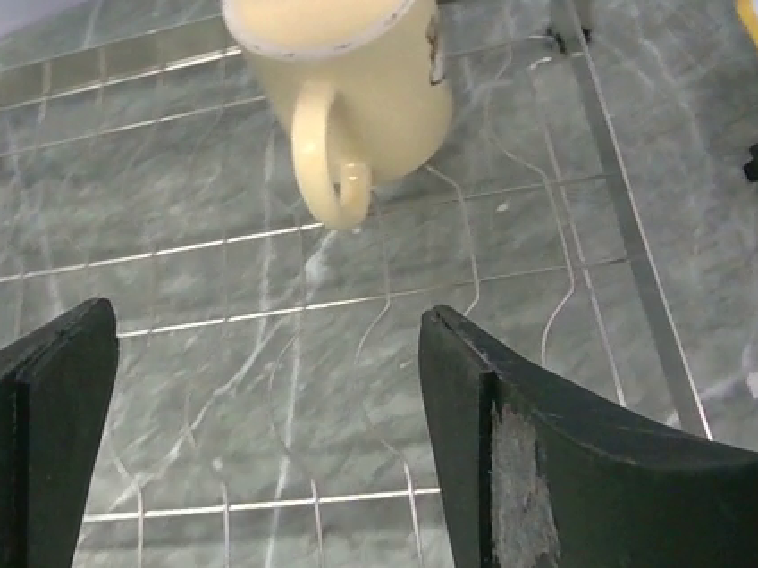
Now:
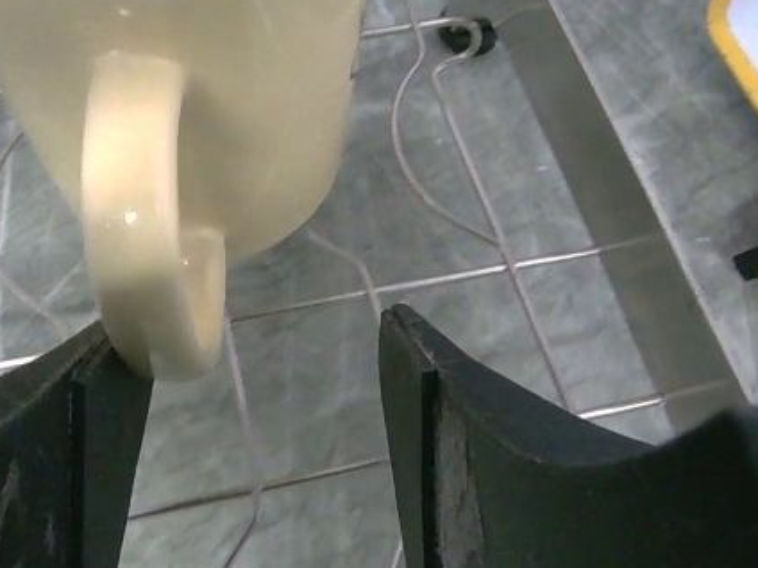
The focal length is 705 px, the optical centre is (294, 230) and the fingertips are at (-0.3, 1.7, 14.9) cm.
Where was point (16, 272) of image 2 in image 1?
[278, 192]
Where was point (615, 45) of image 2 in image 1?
[682, 24]
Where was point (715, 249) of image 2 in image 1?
[739, 163]
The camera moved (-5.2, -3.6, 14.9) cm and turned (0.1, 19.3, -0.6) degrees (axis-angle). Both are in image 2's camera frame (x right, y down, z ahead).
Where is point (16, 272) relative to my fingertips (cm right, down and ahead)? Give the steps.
Same point in image 1: (278, 192)
Lens distortion: small
Without the rotation = (278, 192) rotated by (-0.1, -19.3, 0.6) degrees = (29, 189)
Disparity in y = 189 - 272 = -83 px
Pixels from centre = 189 - 230 = -41 px
Depth = (focal length * move down - pixels from centre * move ahead) / disparity = (705 * (-3.6) - (-41) * 14.9) / (-83) = (-2538 - (-610.9)) / (-83) = -1927.1 / (-83) = 23.2 cm
Right of the camera = (x - centre x) * depth / focal length = (16 - 294) * 23.2 / 705 = -9.1 cm
Down from the camera = (y - centre y) * depth / focal length = (272 - 230) * 23.2 / 705 = 1.4 cm
From the fingertips = (right, down, depth) - fingertips = (-9.1, 1.4, 23.2) - (-0.3, 1.7, 14.9) = (-8.8, -0.3, 8.3) cm
Is that point where the fingertips would close? no
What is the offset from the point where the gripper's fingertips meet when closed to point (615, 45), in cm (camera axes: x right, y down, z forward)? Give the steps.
Same point in image 1: (682, 24)
Lens distortion: small
Without the rotation = (682, 24) rotated by (-0.1, -19.3, 0.6) degrees = (414, 51)
Disparity in x = 414 - 615 = -201 px
Pixels from centre = 414 - 294 = 120 px
Depth = (focal length * move right - pixels from centre * move ahead) / disparity = (705 * (-5.2) - 120 * 14.9) / (-201) = (-3666 - 1788) / (-201) = -5454 / (-201) = 27.1 cm
Right of the camera = (x - centre x) * depth / focal length = (615 - 294) * 27.1 / 705 = 12.3 cm
Down from the camera = (y - centre y) * depth / focal length = (45 - 230) * 27.1 / 705 = -7.1 cm
From the fingertips = (right, down, depth) - fingertips = (12.3, -7.1, 27.1) - (-0.3, 1.7, 14.9) = (12.6, -8.8, 12.2) cm
Is that point where the fingertips would close? no
